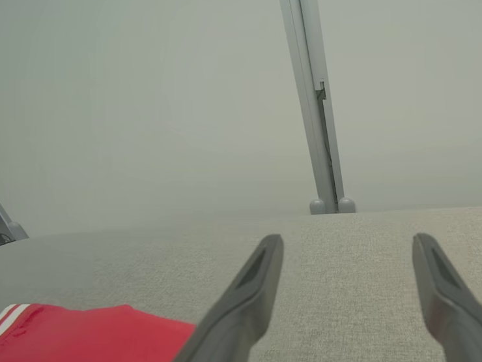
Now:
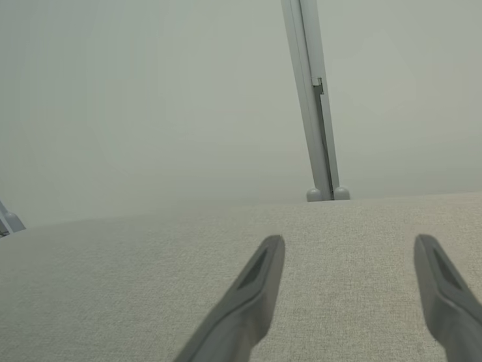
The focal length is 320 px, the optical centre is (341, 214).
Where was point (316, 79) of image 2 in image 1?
[319, 83]
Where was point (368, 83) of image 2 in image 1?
[373, 86]
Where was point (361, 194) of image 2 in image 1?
[367, 206]
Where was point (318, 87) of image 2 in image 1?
[320, 91]
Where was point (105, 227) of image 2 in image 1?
[87, 242]
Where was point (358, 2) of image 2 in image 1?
[362, 0]
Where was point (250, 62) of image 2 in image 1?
[249, 66]
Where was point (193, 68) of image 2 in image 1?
[191, 74]
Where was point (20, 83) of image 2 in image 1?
[21, 91]
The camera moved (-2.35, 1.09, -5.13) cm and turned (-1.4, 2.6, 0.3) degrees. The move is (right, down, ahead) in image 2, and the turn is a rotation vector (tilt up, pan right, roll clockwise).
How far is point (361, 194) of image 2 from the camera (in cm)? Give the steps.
Match in image 1: (367, 206)
Lens distortion: small
With the camera's turn undone = (367, 206) rotated by (1.4, -2.6, -0.3) degrees = (352, 198)
Disparity in x = 352 - 361 = -9 px, too small to triangulate
Estimated depth ≈ 82.1 cm
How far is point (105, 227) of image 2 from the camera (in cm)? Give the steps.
Match in image 1: (87, 242)
Lens distortion: small
With the camera's turn undone = (87, 242) rotated by (1.4, -2.6, -0.3) degrees = (63, 236)
Disparity in x = 63 - 105 = -42 px
Pixels from centre = 63 - 341 = -278 px
Depth = (focal length * move right - pixels from centre * move ahead) / disparity = (320 * (-2.35) - (-278) * (-5.13)) / (-42) = (-752 - 1426.14) / (-42) = -2178.14 / (-42) = 51.9 cm
